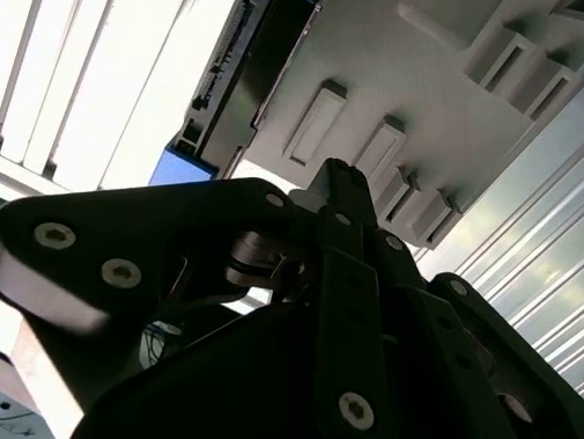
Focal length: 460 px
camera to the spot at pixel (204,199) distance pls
I'd estimate 10.6 centimetres.

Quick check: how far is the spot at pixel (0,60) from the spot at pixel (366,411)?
I get 34.2 centimetres.

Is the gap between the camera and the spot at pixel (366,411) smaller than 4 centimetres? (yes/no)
No.

